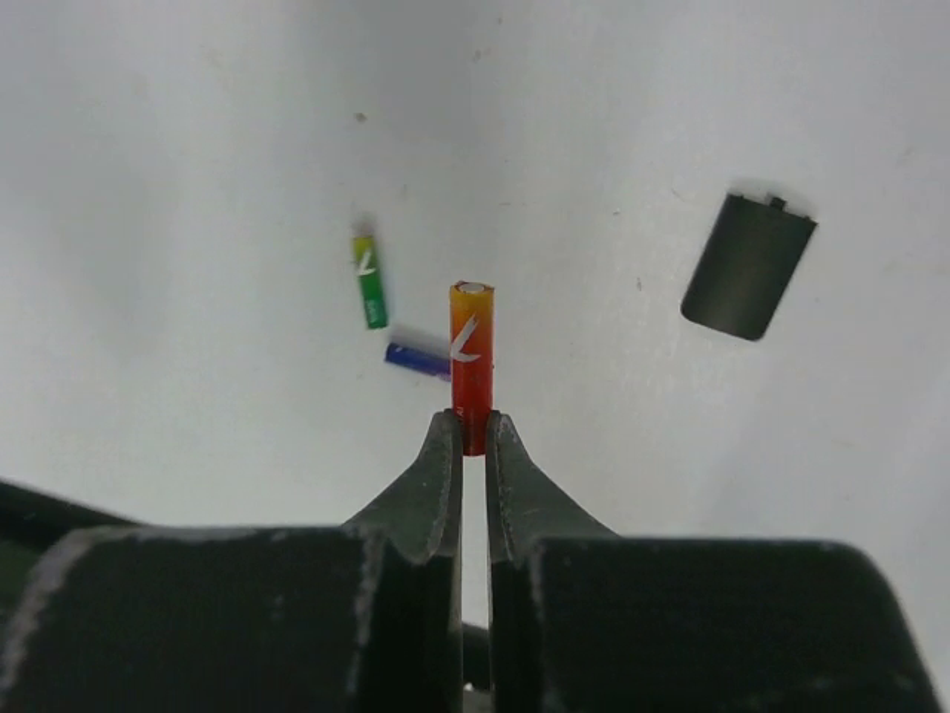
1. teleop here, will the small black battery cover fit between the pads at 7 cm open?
yes
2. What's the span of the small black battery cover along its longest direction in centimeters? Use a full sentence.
The longest visible dimension of the small black battery cover is 6.0 cm.
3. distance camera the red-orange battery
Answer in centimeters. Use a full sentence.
From the viewpoint of this photo, the red-orange battery is 13.6 cm away.
